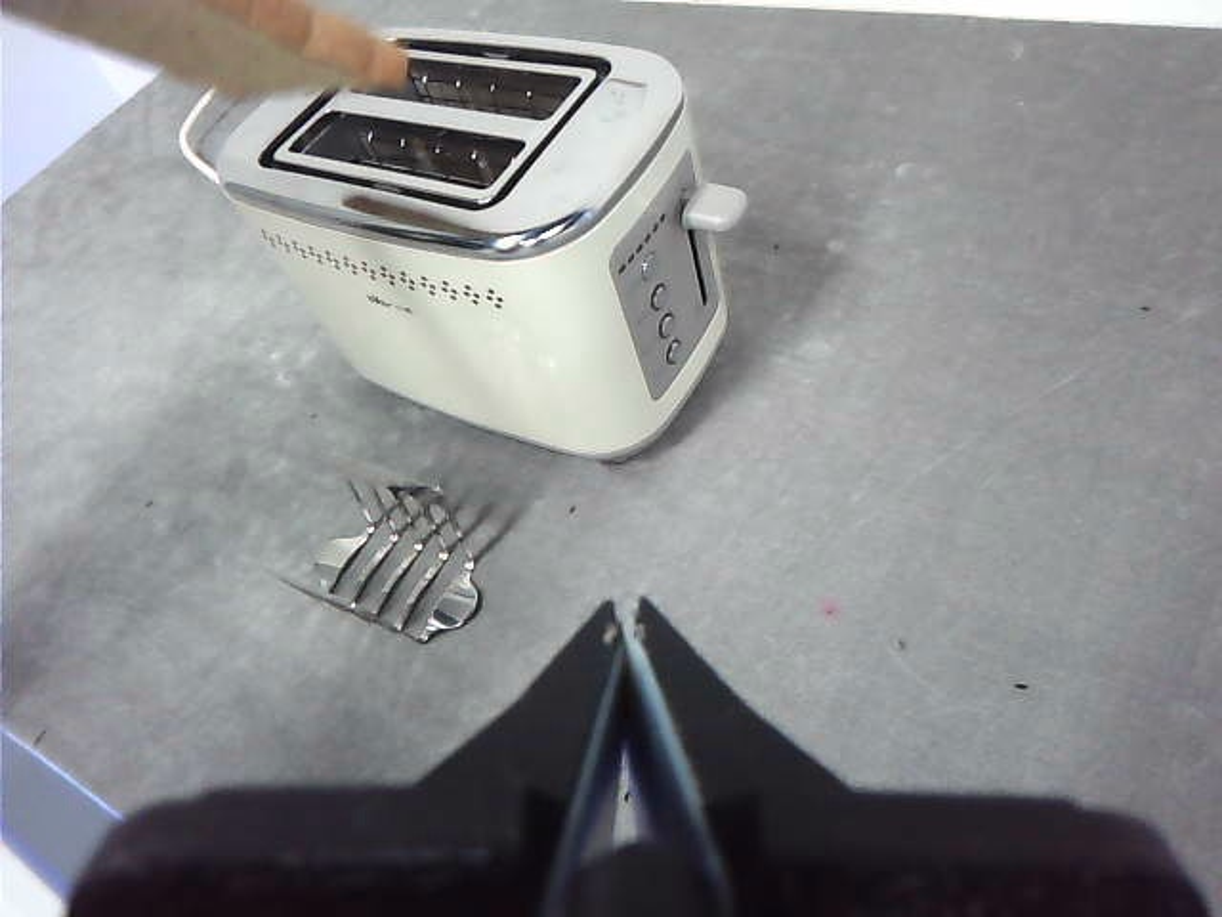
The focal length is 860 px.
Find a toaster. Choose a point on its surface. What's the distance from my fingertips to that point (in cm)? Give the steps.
Where the fingertips would meet: pixel (632, 662), depth ≈ 12.3 cm
Toaster: pixel (493, 228), depth ≈ 37.3 cm
Ahead = object depth − fingertip depth = 37.3 − 12.3 = 25.0 cm
Right of the fingertips ≈ -5.8 cm
Down from the fingertips ≈ -12.8 cm
Distance = √(ahead² + right² + down²) = √(25.0² + (-5.8)² + (-12.8)²) = 28.7 cm
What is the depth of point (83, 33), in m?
0.28
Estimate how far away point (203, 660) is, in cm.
49.3
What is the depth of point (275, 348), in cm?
64.0
